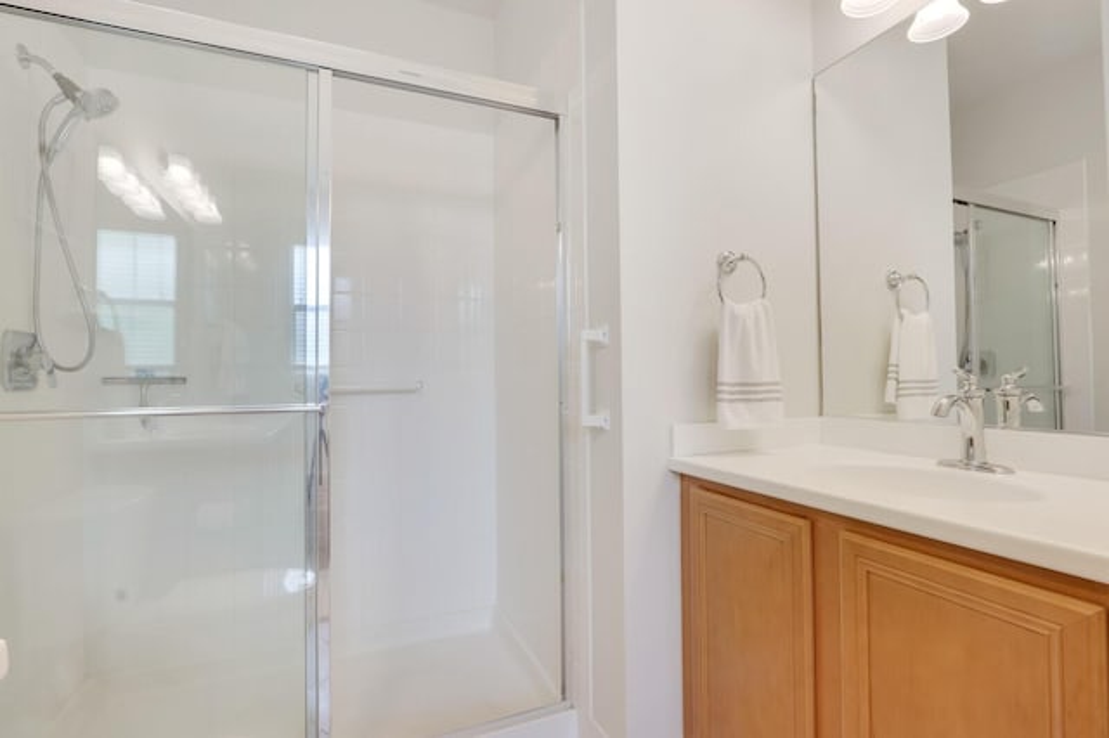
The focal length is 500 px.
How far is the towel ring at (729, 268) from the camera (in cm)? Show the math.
Endpoints: (716, 278), (766, 278)
Actual size: about 14.6 cm
Size in pixels = 766 - 716 = 50 px
Distance from the camera = focal length * actual size / size in pixels = 500 * 14.6 / 50 = 146.0 cm
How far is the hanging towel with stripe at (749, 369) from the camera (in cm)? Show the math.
Endpoints: (745, 301), (752, 424)
Actual size: about 33.9 cm
Size in pixels = sqrt((752 - 745)^2 + (424 - 301)^2) = 123 px
Distance from the camera = focal length * actual size / size in pixels = 500 * 33.9 / 123 = 137.8 cm
